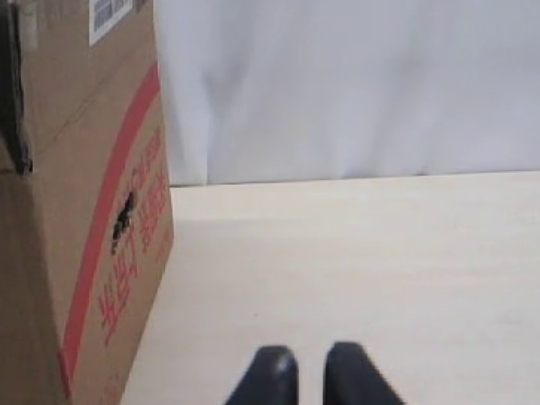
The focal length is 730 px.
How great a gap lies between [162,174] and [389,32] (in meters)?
0.25

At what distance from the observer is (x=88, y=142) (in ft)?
1.13

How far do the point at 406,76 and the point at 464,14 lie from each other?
0.07 meters

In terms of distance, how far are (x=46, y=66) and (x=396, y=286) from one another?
0.30 meters

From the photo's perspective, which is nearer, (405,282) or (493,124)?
(405,282)

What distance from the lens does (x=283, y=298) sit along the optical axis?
0.50 m

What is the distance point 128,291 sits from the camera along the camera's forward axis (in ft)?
1.40

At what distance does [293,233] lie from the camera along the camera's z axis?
589mm

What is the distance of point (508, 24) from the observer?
0.63 metres

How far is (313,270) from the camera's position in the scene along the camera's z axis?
534mm

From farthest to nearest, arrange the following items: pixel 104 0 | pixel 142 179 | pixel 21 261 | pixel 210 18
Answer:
pixel 210 18 > pixel 142 179 > pixel 104 0 > pixel 21 261

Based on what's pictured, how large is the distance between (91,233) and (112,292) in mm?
50

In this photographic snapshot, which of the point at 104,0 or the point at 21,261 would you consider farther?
the point at 104,0

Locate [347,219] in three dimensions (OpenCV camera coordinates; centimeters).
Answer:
(6.4, 1.4, 60.6)

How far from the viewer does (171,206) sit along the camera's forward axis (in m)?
0.57

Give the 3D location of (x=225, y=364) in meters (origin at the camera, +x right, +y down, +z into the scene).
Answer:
(-0.027, 0.097, 0.438)

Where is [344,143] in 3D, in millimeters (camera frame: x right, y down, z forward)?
(69, -54, 677)

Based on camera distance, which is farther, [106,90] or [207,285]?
[207,285]

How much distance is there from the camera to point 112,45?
375 mm

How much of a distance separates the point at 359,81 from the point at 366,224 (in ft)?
0.45

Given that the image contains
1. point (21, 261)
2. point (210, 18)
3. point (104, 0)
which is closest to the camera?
point (21, 261)

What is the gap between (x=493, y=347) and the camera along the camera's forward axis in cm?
43.9

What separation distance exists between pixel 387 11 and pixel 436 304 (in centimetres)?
26.9
